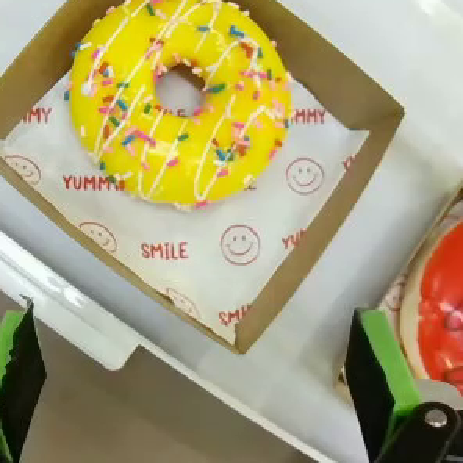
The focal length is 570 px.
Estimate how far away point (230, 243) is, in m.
0.24
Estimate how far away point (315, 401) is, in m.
0.24
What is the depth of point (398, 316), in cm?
24.1
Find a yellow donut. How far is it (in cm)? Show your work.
Pixel: (197, 160)
Edge pixels: (105, 16), (252, 178)
Span in the image = sqrt((252 - 105)^2 + (178 - 16)^2) = 219 px
Real span ≈ 8.9 cm
Distance = focal length * real span / span in the image = 570 * 8.9 / 219 = 23.2 cm
